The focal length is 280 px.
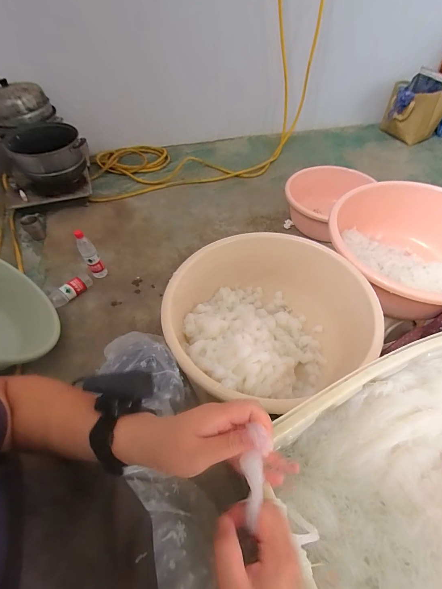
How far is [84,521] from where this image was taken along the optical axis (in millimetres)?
229

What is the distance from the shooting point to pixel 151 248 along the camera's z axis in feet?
4.576

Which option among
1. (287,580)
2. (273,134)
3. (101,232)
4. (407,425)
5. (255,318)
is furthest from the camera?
(273,134)

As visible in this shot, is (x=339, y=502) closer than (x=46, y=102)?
Yes

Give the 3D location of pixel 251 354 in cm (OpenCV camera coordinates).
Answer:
(6.1, 11.7, 51.8)

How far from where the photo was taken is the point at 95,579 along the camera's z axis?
193 millimetres

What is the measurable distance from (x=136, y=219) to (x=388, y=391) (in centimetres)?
142.8

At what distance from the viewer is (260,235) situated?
0.737m

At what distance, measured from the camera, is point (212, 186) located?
1.785 metres

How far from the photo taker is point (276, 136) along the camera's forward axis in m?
2.113

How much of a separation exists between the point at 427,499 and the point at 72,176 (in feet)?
5.848

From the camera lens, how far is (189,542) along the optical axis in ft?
1.238

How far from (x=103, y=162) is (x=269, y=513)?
2.009 m

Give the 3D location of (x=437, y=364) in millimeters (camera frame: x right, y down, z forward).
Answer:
(439, 145, 532)

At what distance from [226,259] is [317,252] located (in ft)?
0.779

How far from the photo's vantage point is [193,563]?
0.357m

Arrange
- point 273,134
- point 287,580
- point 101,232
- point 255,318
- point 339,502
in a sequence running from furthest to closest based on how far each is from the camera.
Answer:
point 273,134 > point 101,232 > point 255,318 > point 339,502 > point 287,580

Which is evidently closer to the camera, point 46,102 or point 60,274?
point 60,274

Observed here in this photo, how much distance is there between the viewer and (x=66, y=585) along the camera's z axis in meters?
0.179

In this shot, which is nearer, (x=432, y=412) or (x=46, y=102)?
(x=432, y=412)

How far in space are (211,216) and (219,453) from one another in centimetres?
138.0

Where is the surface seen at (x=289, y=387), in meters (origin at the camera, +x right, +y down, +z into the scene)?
(0.147, 0.201, 0.568)

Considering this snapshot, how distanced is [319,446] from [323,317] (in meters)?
0.417
